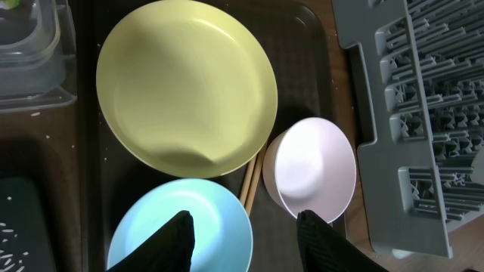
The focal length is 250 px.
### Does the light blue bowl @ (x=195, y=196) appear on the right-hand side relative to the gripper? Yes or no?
no

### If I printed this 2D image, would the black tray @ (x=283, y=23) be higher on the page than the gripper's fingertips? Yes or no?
yes

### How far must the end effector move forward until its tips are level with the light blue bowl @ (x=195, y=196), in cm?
roughly 13 centimeters

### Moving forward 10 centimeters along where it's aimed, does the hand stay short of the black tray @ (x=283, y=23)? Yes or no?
yes

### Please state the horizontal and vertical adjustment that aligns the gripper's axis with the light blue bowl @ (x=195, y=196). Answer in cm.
5 centimeters left, 9 centimeters down

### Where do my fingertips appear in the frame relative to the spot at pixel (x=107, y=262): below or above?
above

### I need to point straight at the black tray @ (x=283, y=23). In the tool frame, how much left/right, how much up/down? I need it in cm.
5 centimeters right, 6 centimeters up

